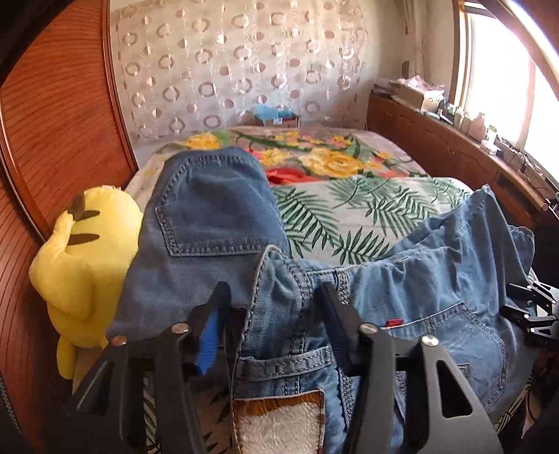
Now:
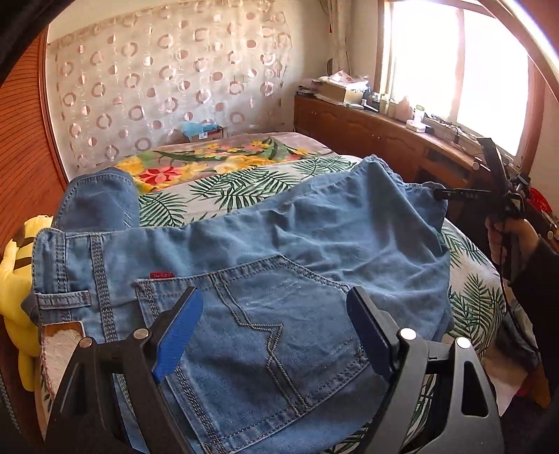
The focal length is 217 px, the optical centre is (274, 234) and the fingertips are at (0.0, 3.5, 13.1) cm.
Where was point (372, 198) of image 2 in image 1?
[493, 237]
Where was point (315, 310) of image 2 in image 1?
[483, 351]
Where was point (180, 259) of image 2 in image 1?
[401, 303]
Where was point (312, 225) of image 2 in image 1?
[465, 263]
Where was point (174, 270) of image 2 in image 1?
[402, 316]
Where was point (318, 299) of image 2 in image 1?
[483, 341]
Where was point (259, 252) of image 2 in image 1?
[446, 294]
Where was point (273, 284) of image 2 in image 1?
[460, 329]
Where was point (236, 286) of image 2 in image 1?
[440, 331]
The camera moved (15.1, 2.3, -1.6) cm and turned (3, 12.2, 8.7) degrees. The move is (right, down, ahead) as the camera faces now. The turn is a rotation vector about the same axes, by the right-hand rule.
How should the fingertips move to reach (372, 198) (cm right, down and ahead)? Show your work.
In image 1: (493, 237)
Lens distortion: too large to triangulate
Estimated depth ≈ 31.1 cm
Right of the camera ≈ 15.3 cm
Down from the camera ≈ -5.7 cm
Offset = (right, down, depth) - fingertips = (15.3, -5.7, 31.1) - (0.0, 3.5, 13.1) = (15.3, -9.2, 18.0) cm
Between the fingers? no
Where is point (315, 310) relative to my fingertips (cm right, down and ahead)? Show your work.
In image 1: (483, 351)
Lens distortion: too large to triangulate
Estimated depth ≈ 16.6 cm
Right of the camera ≈ 3.3 cm
Down from the camera ≈ 6.2 cm
Offset = (right, down, depth) - fingertips = (3.3, 6.2, 16.6) - (0.0, 3.5, 13.1) = (3.3, 2.7, 3.5) cm
Between the fingers? no
